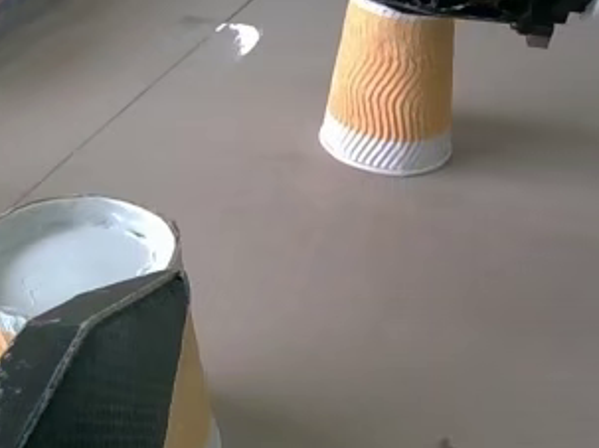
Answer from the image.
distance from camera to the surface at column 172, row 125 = 426 millimeters
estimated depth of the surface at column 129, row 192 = 372 millimeters
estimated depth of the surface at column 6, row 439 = 64 millimeters
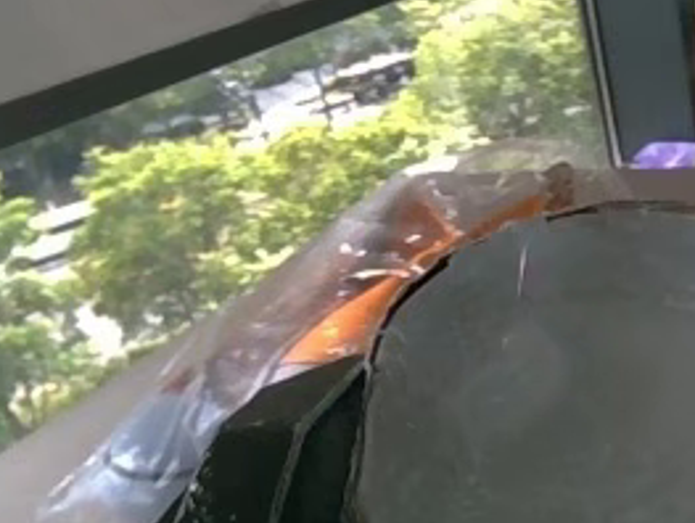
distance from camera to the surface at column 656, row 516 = 73 millimeters
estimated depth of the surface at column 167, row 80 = 865 millimeters
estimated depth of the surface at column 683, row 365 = 88 millimeters
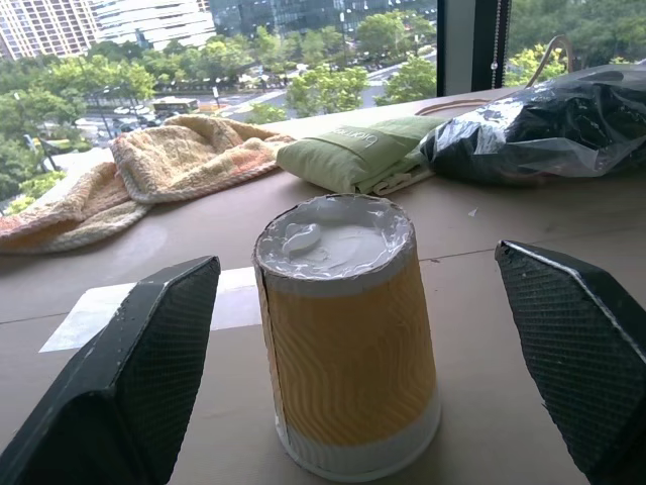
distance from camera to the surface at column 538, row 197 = 302 millimeters
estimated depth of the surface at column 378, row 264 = 115 millimeters
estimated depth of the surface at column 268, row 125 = 551 millimeters
